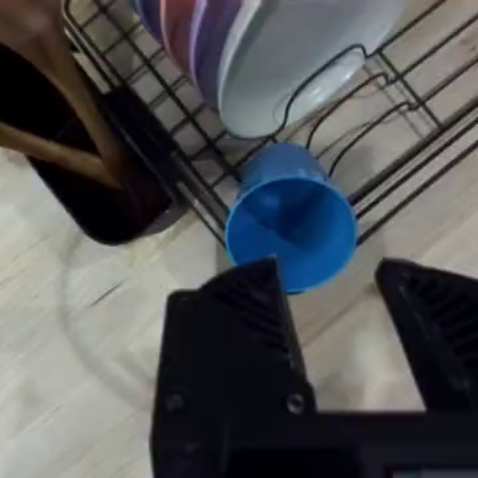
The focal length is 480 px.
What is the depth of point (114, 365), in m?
0.394
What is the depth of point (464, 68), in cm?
39.2
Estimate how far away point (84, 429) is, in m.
0.393
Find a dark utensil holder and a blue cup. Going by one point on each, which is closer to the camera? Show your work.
Dark utensil holder: pixel (93, 210), depth ≈ 29.7 cm
Blue cup: pixel (292, 219), depth ≈ 34.2 cm
Depths: 29.7 < 34.2
Answer: dark utensil holder
